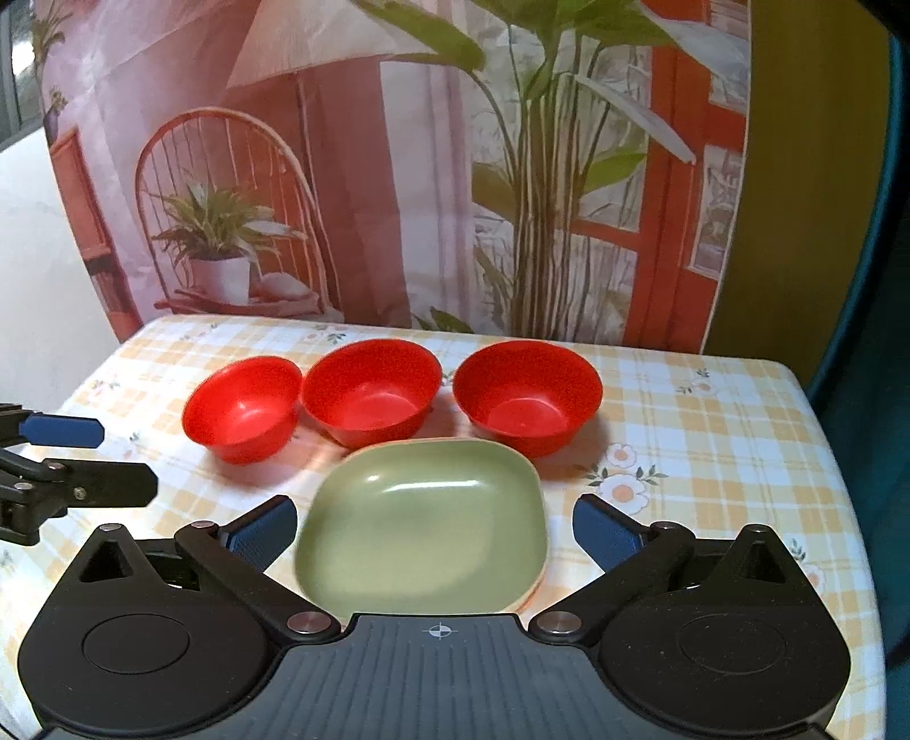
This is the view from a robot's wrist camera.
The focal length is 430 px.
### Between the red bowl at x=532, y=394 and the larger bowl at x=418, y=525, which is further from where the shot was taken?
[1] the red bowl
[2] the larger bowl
1

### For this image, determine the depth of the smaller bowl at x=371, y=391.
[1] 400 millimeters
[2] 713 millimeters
1

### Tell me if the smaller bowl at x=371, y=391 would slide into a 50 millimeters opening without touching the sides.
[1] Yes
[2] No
2

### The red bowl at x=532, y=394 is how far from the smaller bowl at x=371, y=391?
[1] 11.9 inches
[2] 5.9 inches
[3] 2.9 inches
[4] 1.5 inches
2

